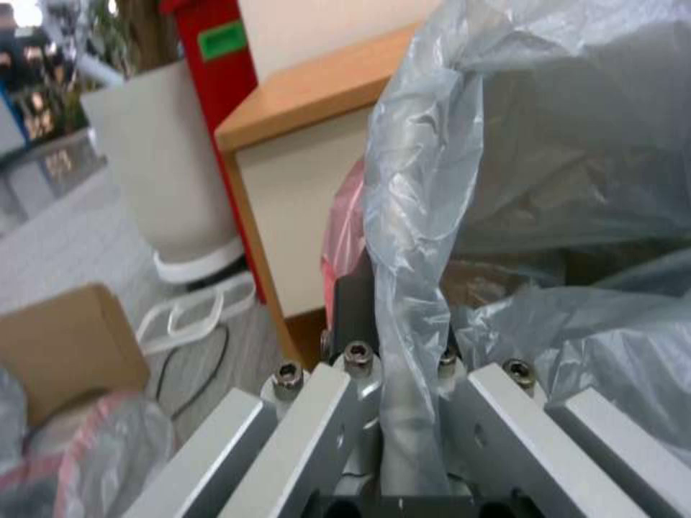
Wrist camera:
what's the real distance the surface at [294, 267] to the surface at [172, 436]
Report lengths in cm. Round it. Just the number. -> 36
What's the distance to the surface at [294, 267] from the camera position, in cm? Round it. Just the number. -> 36
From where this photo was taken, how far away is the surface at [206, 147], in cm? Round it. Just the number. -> 90
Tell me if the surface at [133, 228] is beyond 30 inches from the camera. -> Yes
